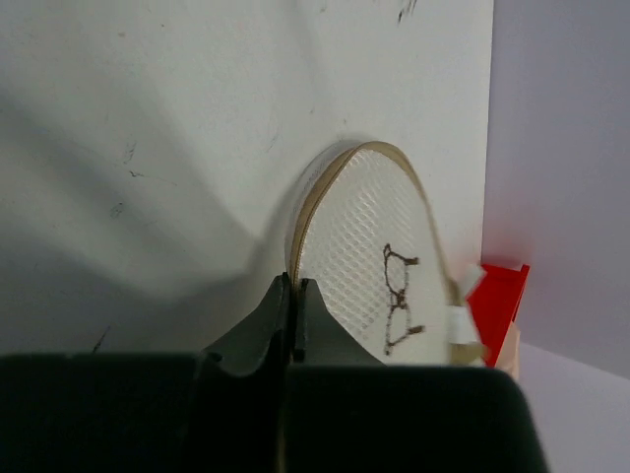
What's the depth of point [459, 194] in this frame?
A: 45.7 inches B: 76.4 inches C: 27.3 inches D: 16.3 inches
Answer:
D
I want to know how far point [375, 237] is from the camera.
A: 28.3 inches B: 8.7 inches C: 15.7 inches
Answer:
B
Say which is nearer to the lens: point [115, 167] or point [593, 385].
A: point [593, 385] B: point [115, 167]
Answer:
B
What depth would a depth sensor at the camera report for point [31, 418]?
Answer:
1.2 inches
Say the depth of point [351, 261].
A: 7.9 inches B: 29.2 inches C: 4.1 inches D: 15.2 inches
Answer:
A
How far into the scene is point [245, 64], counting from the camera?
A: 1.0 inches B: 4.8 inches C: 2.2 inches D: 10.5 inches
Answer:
B
